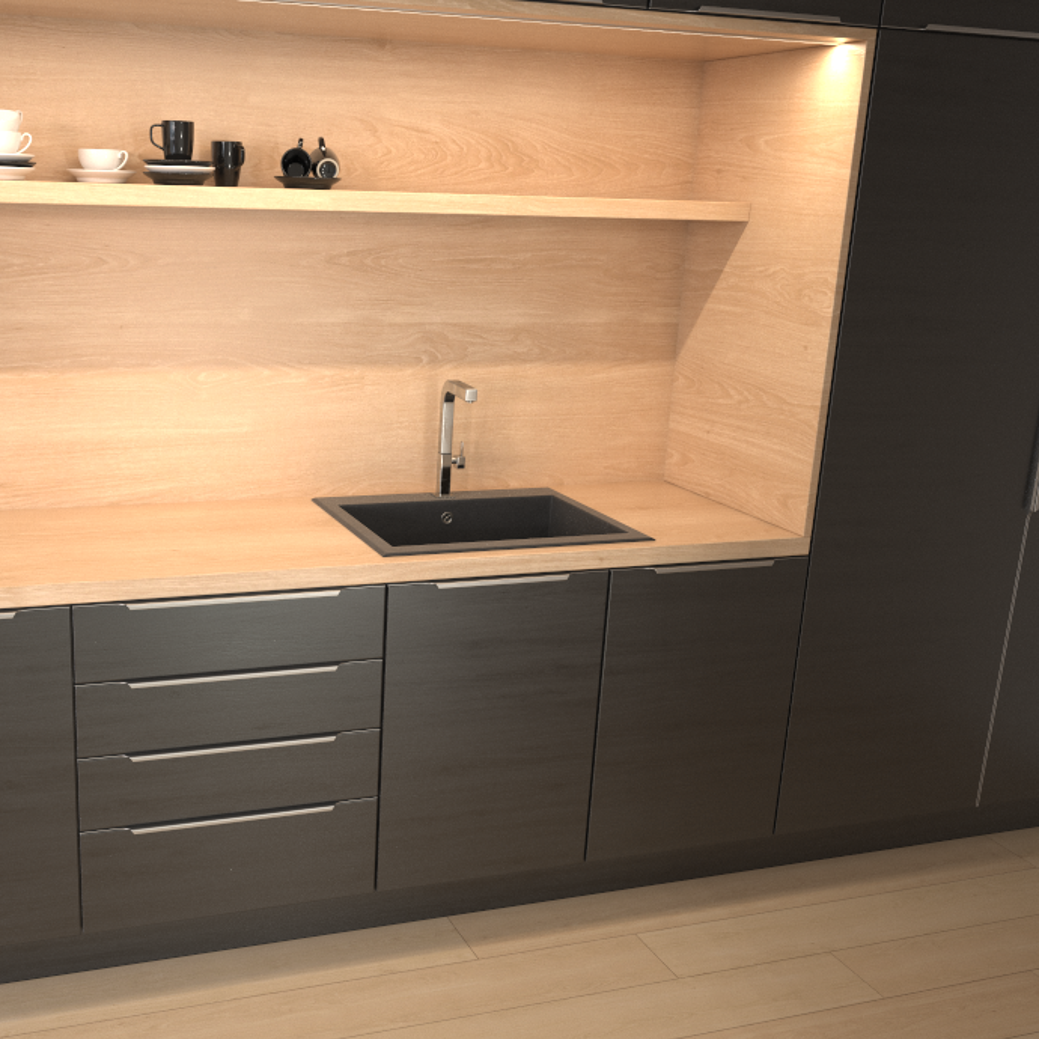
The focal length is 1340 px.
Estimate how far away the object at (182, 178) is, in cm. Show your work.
Edge pixels: (145, 174), (212, 174)
Real size ≈ 13.6 cm
Apparent size = 212 − 145 = 67 px
Depth = focal length × real size / apparent size = 1340 × 13.6 / 67 = 272.0 cm
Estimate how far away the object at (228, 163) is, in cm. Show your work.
Edge pixels: (228, 140), (228, 187)
Real size ≈ 9.9 cm
Apparent size = 187 − 140 = 47 px
Depth = focal length × real size / apparent size = 1340 × 9.9 / 47 = 282.3 cm
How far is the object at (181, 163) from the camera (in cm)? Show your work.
Edge pixels: (143, 162), (212, 163)
Real size ≈ 14.1 cm
Apparent size = √((212 − 143)² + (163 − 162)²) = 69 px
Depth = focal length × real size / apparent size = 1340 × 14.1 / 69 = 273.8 cm
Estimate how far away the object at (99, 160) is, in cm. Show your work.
Edge pixels: (77, 159), (127, 160)
Real size ≈ 10.3 cm
Apparent size = √((127 − 77)² + (160 − 159)²) = 50 px
Depth = focal length × real size / apparent size = 1340 × 10.3 / 50 = 276.0 cm
